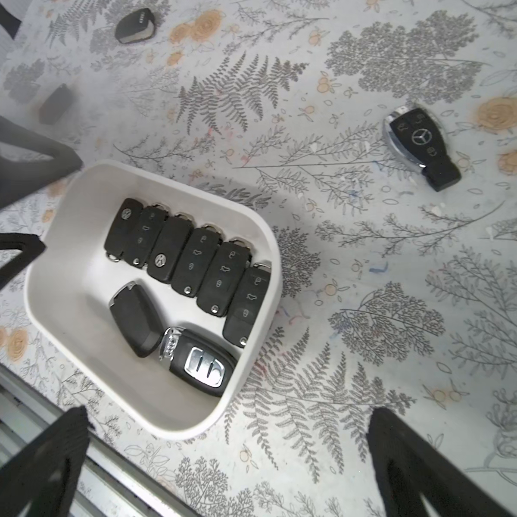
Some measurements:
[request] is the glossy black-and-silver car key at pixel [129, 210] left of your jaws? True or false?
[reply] true
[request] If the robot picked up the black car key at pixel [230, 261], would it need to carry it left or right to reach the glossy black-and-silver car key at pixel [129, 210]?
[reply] left
